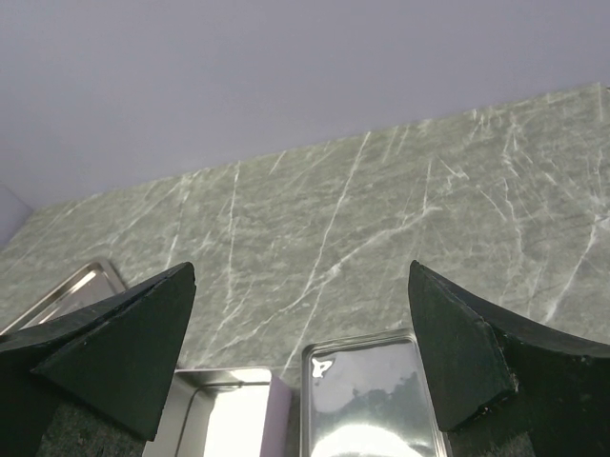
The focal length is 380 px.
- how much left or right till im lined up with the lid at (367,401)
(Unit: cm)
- Right: 5.5 centimetres.
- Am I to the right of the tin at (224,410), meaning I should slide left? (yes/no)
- Yes.
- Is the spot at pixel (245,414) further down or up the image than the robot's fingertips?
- Down.
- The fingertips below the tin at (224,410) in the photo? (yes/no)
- No.
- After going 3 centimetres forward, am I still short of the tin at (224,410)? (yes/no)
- No.
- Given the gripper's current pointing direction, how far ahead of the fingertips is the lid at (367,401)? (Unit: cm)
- ~1.4 centimetres.
